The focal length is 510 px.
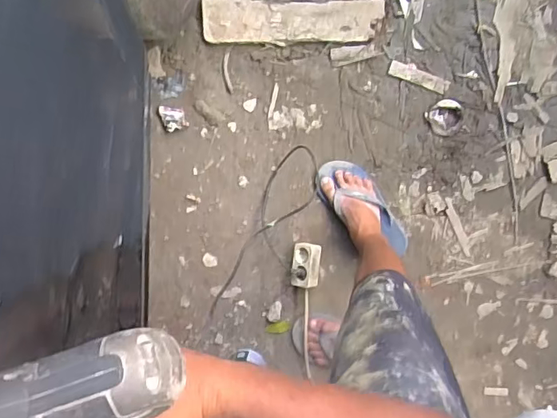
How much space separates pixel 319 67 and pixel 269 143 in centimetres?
21.8

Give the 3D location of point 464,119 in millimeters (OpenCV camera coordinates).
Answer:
(456, -219, 1205)

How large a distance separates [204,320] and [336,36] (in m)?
0.772

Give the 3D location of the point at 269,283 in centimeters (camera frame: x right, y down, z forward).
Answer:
(-2.0, 18.8, 129.1)

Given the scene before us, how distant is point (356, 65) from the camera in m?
1.212

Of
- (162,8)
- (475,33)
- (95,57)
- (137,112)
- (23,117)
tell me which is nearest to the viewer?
(23,117)

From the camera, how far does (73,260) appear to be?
625mm

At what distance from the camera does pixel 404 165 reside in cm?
123.8

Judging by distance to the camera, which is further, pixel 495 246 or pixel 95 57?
pixel 495 246

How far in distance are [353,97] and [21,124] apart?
858mm

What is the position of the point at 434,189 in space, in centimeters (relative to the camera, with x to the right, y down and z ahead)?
(39.2, -4.8, 124.6)

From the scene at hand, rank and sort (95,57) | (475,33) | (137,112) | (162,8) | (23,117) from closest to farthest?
(23,117)
(95,57)
(137,112)
(162,8)
(475,33)

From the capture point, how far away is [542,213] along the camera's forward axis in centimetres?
124.7

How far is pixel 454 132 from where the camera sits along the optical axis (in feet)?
3.973

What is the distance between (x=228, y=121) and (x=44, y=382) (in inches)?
38.40

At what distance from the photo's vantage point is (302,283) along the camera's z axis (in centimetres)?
121.0

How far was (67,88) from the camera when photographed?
56.7cm

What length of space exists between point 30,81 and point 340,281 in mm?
894

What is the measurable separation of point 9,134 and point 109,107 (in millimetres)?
210

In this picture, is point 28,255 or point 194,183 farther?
point 194,183

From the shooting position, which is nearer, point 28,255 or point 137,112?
point 28,255

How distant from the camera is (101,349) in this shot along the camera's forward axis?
0.341 meters

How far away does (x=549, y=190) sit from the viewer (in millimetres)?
1231
